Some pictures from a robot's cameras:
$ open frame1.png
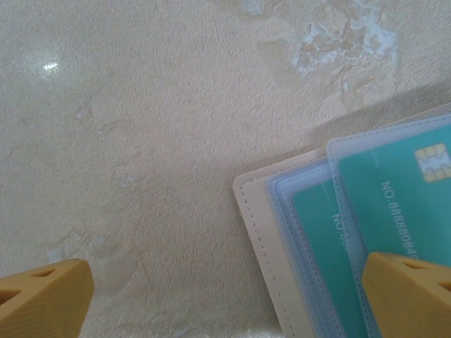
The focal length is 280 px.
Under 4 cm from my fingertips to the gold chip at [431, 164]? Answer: no
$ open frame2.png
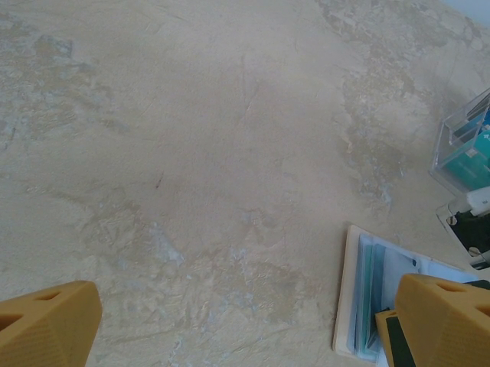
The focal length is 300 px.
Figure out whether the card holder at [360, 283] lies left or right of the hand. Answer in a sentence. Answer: Relative to the gripper, the card holder at [360, 283] is on the right.
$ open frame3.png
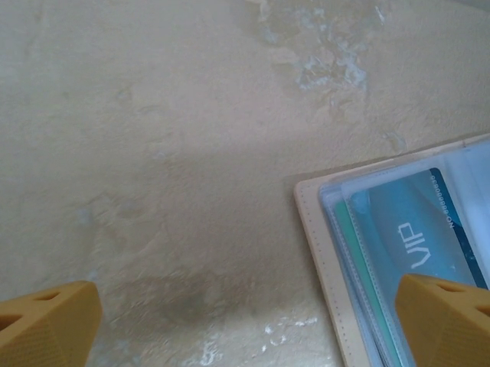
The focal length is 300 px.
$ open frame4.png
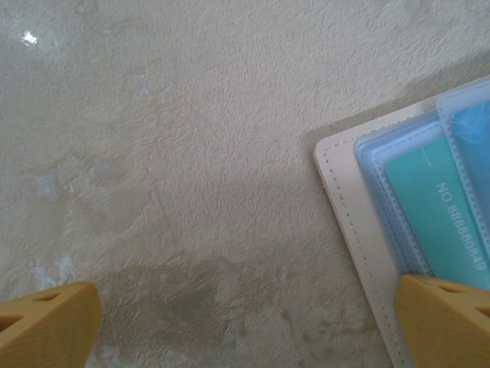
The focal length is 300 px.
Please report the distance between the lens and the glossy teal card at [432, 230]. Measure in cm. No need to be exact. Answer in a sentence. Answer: The glossy teal card at [432, 230] lies at roughly 9 cm from the camera.
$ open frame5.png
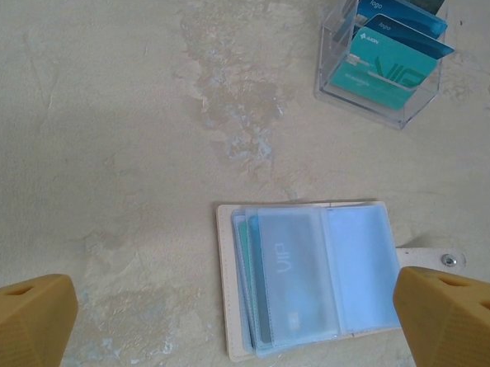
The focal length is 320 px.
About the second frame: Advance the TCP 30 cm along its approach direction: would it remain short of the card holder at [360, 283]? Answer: no
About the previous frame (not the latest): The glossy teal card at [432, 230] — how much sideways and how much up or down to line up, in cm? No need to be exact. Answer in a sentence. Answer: The alignment correction needed for the glossy teal card at [432, 230] in the tool frame is 6 cm to the right and 2 cm up.
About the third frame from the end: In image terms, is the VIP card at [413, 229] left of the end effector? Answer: no
